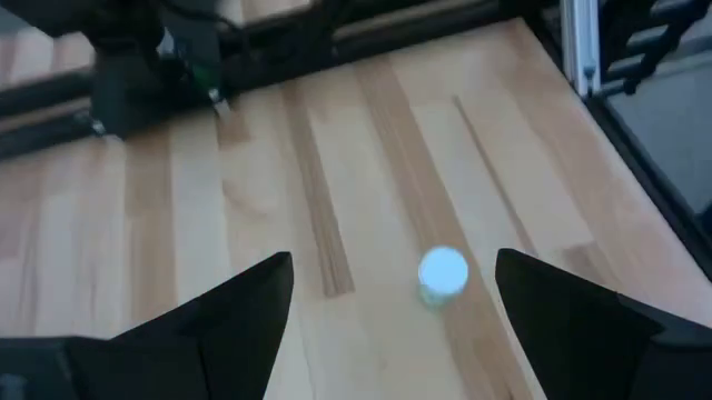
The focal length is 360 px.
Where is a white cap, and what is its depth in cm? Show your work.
Pixel: (443, 265)
Edges: (443, 247), (443, 296)
Apparent size = 296 - 247 = 49 px
Real size ≈ 2.7 cm
Depth = focal length · real size / apparent size = 360 · 2.7 / 49 = 19.8 cm
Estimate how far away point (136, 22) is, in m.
0.290
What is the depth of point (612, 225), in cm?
26.2
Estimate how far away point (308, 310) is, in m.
0.257
